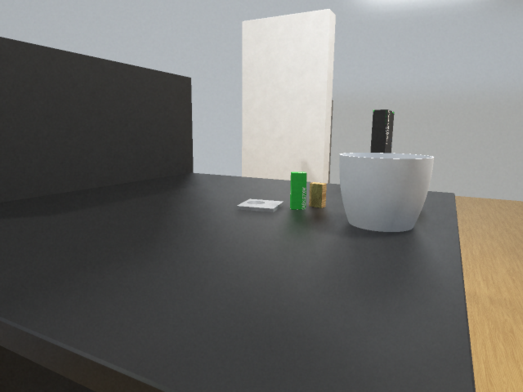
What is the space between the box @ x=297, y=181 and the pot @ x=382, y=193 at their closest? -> 3.6 in
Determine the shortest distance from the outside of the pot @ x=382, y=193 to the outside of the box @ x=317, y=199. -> 3.2 in
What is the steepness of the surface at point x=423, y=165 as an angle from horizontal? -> 89 deg
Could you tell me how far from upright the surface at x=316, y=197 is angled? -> 0 deg
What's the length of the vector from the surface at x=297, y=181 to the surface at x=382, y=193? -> 8.6 in
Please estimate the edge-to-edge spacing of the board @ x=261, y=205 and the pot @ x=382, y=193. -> 5.8 in
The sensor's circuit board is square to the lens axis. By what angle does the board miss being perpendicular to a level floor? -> 10 deg
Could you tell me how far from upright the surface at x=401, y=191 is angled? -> 8 deg
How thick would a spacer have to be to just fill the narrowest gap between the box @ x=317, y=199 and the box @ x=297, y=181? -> 0.9 in
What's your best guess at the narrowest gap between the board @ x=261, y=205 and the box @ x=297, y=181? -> 0.9 in
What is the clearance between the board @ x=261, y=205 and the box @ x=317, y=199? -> 2.3 in
